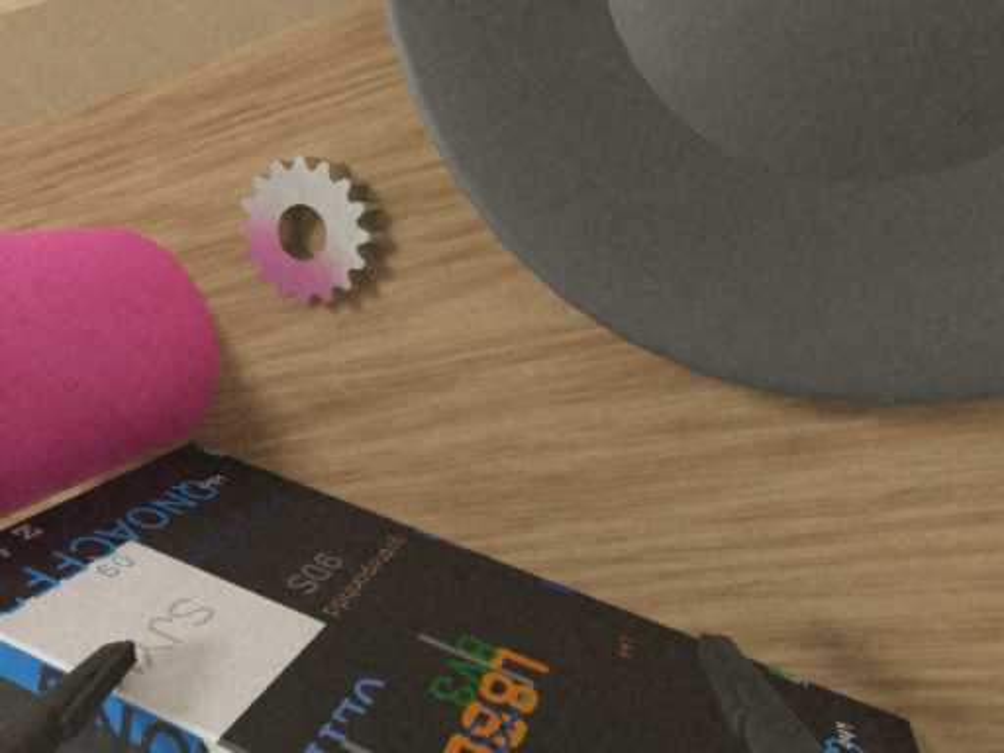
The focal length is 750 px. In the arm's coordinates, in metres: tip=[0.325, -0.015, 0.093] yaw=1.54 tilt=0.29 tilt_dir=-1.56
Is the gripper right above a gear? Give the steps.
Gear: at (285, 230)
Spot straight below the gripper: (517, 502)
Offset right in the image ≈ -0.059 m
Offset up in the image ≈ 0.071 m
Image right, in the arm's axes = (cos(yaw), sin(yaw)) = (cos(1.54), sin(1.54)) = (0.031, 1.000)
Image up, in the arm's axes = (-sin(yaw), cos(yaw)) = (-1.000, 0.031)
Move = offset right × image right + offset up × image up = -0.059 × (0.031, 1.000) + 0.071 × (-1.000, 0.031) = (-0.073, -0.057) m
Goal = tip + move = (0.325, -0.015) + (-0.073, -0.057) = (0.252, -0.072) m
Distance to move = √((-0.073)² + (-0.057)²) = 0.093 m
Lined up (within 0.02 m)? 0.093 ≥ 0.02, so no
